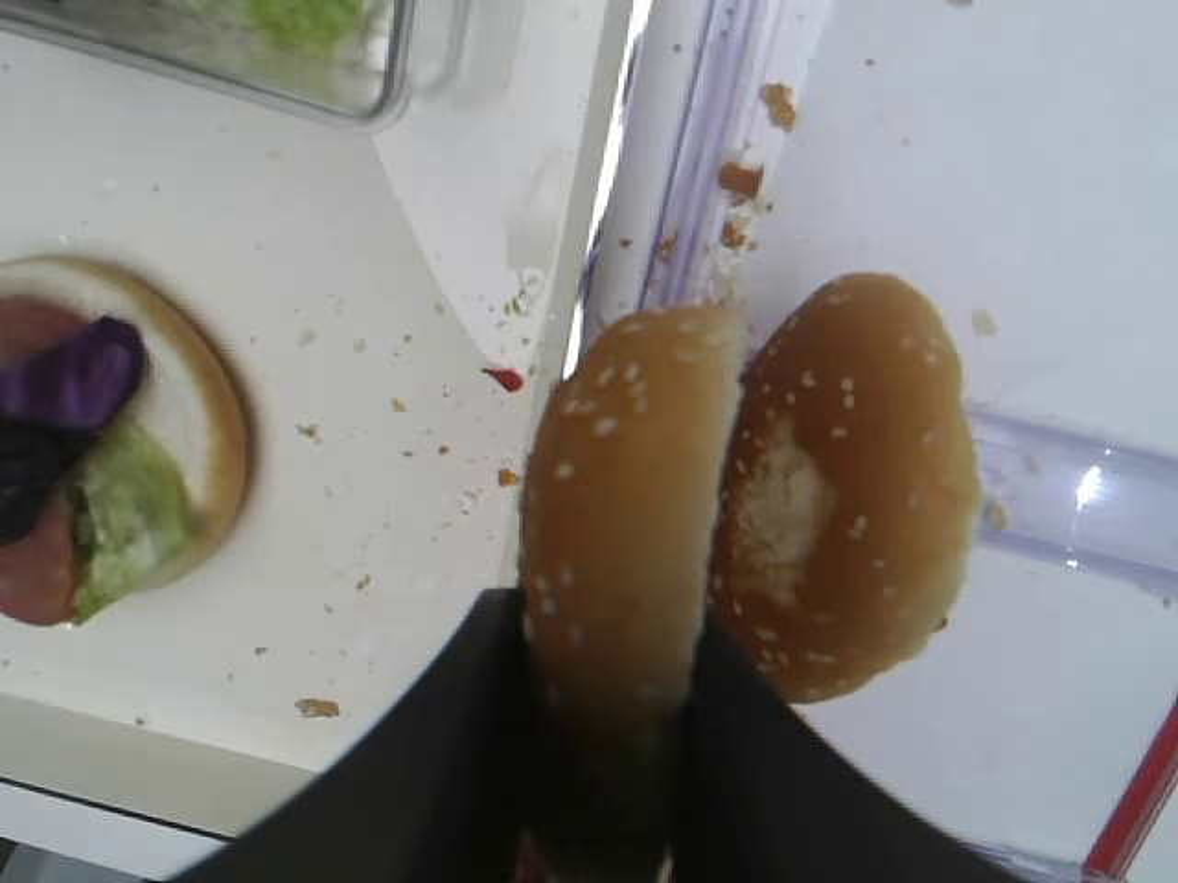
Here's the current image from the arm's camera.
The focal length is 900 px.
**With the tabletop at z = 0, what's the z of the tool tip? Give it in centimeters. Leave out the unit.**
11.9

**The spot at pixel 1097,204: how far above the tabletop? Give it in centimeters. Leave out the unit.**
0.0

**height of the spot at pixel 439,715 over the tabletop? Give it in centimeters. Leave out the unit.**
15.4

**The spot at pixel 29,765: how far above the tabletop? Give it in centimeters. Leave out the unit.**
1.9

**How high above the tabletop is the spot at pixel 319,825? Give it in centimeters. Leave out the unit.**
17.0

